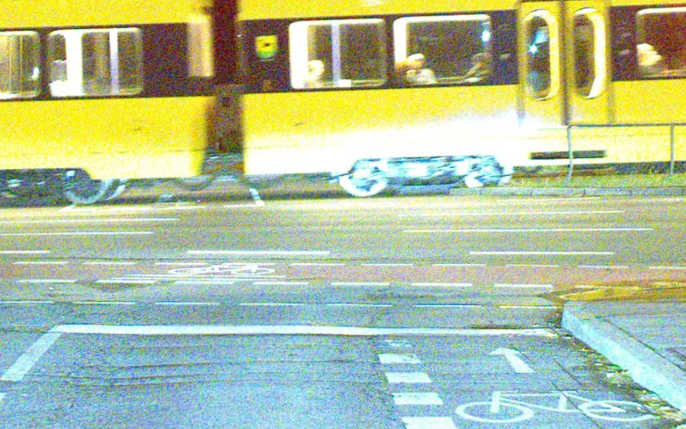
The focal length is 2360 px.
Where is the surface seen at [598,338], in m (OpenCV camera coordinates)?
(1.65, 0.79, 15.33)

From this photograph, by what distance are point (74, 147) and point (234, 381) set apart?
25.8 meters

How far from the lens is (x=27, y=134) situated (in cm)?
3841

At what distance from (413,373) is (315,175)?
25.1 m

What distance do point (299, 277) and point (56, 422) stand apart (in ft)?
31.8

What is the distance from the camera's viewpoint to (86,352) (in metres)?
14.5

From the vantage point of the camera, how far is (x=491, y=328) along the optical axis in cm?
1632

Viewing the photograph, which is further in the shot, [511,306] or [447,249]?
[447,249]

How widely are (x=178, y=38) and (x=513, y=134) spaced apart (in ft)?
18.4

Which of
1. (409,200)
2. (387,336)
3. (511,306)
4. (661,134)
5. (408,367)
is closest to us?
(408,367)

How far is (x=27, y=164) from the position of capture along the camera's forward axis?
126 feet

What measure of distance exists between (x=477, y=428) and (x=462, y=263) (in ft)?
40.0

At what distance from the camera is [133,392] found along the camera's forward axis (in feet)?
41.7

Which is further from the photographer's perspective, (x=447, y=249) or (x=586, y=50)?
(x=586, y=50)

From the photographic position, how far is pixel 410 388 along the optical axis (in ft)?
41.7

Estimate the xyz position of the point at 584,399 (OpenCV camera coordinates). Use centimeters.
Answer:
(124, 95, 1222)

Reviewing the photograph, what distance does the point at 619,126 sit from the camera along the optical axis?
37.6m

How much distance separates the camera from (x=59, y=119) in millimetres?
38339

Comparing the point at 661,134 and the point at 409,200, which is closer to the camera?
the point at 409,200

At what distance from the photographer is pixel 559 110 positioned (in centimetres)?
3759

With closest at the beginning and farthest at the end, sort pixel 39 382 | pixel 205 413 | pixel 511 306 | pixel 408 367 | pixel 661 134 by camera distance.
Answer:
1. pixel 205 413
2. pixel 39 382
3. pixel 408 367
4. pixel 511 306
5. pixel 661 134

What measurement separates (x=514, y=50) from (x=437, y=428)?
2692 centimetres

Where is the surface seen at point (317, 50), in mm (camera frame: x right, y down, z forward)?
(-402, -2620, 37840)
